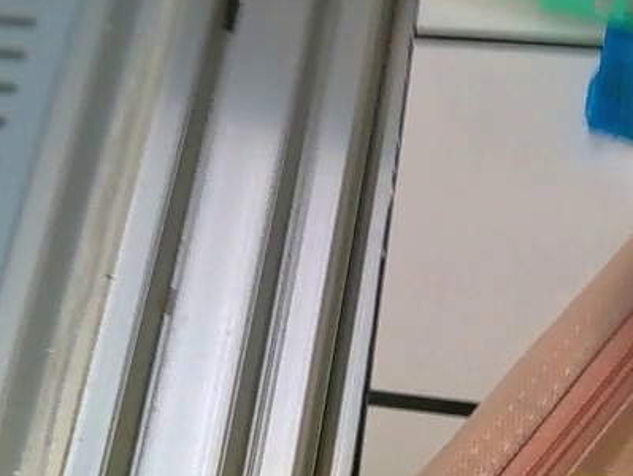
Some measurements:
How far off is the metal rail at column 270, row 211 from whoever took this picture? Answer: Approximately 16.8 centimeters.
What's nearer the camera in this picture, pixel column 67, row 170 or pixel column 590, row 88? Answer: Pixel column 590, row 88.
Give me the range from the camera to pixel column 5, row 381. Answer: Approximately 17.2 centimeters.
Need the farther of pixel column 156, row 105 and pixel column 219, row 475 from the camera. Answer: Pixel column 156, row 105.
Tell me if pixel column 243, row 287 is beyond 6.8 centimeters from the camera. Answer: Yes.
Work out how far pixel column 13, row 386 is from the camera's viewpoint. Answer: Approximately 17.1 centimeters.
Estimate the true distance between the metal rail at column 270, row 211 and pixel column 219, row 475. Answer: Approximately 6.7 centimeters.
